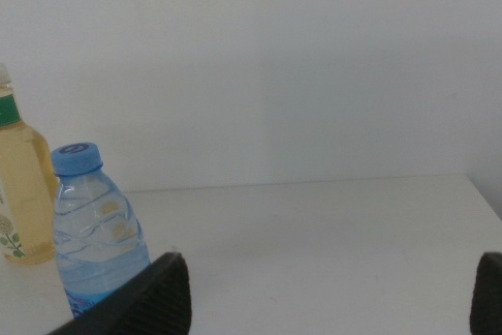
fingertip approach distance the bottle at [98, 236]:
198 mm.
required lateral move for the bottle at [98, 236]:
Left.
